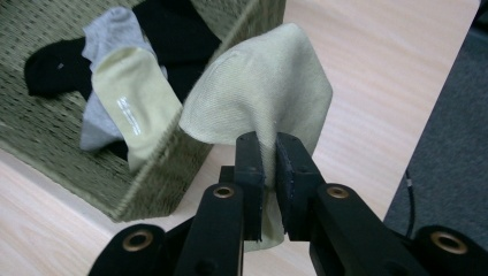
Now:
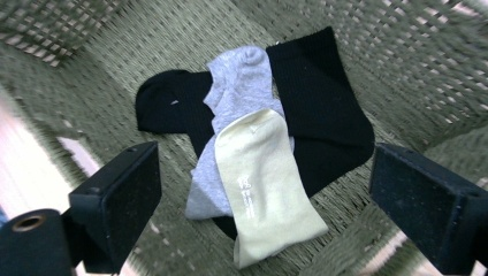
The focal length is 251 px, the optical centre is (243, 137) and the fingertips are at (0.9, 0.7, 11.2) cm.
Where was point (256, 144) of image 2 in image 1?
[126, 71]
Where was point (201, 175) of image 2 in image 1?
[90, 112]
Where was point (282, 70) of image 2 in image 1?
[147, 21]
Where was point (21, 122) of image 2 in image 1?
out of view
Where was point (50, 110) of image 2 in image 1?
out of view
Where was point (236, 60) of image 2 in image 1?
[104, 18]
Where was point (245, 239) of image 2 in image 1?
[134, 148]
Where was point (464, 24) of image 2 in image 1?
out of view
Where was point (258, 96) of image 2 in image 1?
[130, 43]
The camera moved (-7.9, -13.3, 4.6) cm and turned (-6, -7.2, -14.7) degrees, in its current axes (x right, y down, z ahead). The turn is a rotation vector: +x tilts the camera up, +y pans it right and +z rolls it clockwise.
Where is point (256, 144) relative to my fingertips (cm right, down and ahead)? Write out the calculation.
Match in image 1: (126, 71)
Lens distortion: small
Corrected for the turn = (126, 71) rotated by (6, 7.2, 14.7) degrees = (182, 22)
Shift in y = 22 - 144 = -122 px
Pixels from centre = 22 - 137 = -115 px
Depth = (focal length * move down - pixels from centre * move ahead) / shift = (251 * (-13.3) - (-115) * 4.6) / (-122) = (-3338.3 - (-529)) / (-122) = -2809.3 / (-122) = 23.0 cm
Right of the camera = (x - centre x) * depth / focal length = (256 - 243) * 23.0 / 251 = 1.2 cm
Down from the camera = (y - centre y) * depth / focal length = (144 - 137) * 23.0 / 251 = 0.6 cm
From the fingertips = (right, down, depth) - fingertips = (1.2, 0.6, 23.0) - (0.9, 0.7, 11.2) = (0.3, -0.1, 11.8) cm
Would closing now pinch that exact spot? no
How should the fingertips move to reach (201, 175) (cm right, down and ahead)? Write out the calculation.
Match in image 1: (90, 112)
Lens distortion: small
Corrected for the turn = (90, 112) rotated by (6, 7.2, 14.7) degrees = (141, 55)
Shift in y = 55 - 175 = -120 px
Pixels from centre = 55 - 137 = -82 px
Depth = (focal length * move down - pixels from centre * move ahead) / shift = (251 * (-13.3) - (-82) * 4.6) / (-120) = (-3338.3 - (-377.2)) / (-120) = -2961.1 / (-120) = 24.7 cm
Right of the camera = (x - centre x) * depth / focal length = (201 - 243) * 24.7 / 251 = -4.1 cm
Down from the camera = (y - centre y) * depth / focal length = (175 - 137) * 24.7 / 251 = 3.7 cm
From the fingertips = (right, down, depth) - fingertips = (-4.1, 3.7, 24.7) - (0.9, 0.7, 11.2) = (-5.0, 3.0, 13.5) cm
Would closing now pinch that exact spot? no
